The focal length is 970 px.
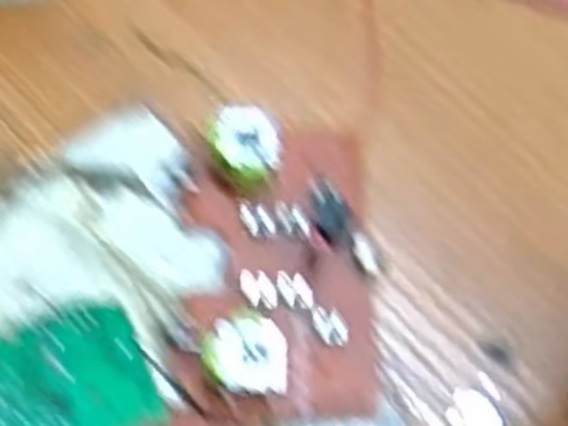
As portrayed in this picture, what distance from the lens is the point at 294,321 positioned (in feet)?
0.880

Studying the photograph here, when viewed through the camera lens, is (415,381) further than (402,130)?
No

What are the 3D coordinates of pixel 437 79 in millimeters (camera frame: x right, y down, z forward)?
(49, -42, 315)

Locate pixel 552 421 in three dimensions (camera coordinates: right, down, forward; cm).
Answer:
(7.2, 5.6, 26.4)

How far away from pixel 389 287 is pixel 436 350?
0.071 feet

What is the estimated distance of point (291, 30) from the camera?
1.038 ft

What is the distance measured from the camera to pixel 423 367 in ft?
0.881

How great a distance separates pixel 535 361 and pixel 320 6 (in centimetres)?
13.3

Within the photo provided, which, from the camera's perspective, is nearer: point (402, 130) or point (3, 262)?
point (3, 262)

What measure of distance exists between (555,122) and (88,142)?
0.477ft

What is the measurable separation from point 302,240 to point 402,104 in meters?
0.061

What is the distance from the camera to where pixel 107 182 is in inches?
11.31

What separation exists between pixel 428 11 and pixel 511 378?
12.6 centimetres

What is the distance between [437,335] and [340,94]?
83 mm

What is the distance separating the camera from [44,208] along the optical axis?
0.932ft

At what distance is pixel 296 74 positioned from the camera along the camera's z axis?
0.309 m

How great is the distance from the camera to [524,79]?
318mm

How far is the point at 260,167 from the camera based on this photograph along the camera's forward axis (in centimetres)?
28.3

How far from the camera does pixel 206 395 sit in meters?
0.253

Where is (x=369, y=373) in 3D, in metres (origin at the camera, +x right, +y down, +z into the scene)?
(0.023, 0.044, 0.266)
